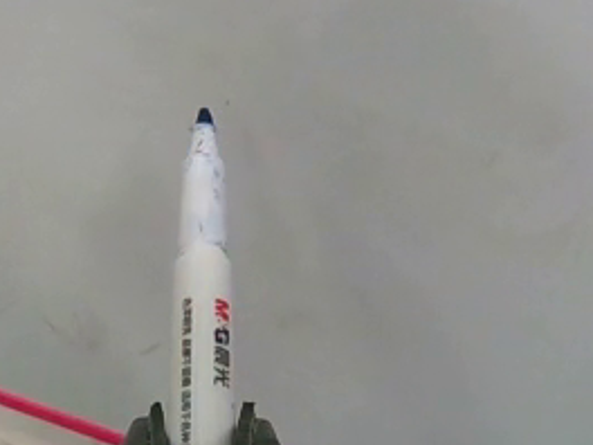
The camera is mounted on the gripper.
Compute the depth of point <142, 437> in camera coordinates. Use metres. Roughly is fine. Number only.
=> 0.12
Find the distance between point <149, 174> and the camera. Use metres. Roughly is fine. Number only.
=> 0.21
What distance separates point <338, 385> from the camera? Use metres. Roughly is fine. Number only.
=> 0.24
Determine whether point <351, 261> or point <227, 282> is closer to the camera.
=> point <227, 282>
what is distance of point <389, 432> to the camera
Use metres. Roughly is fine. Number only.
=> 0.24
Give me the depth of point <299, 111>. Use metres. Roughly is fine. Number only.
=> 0.20
Please compute the straight-line distance between point <389, 432> and point <142, 437>. Use metres. Roughly is fine. Number only.
=> 0.13
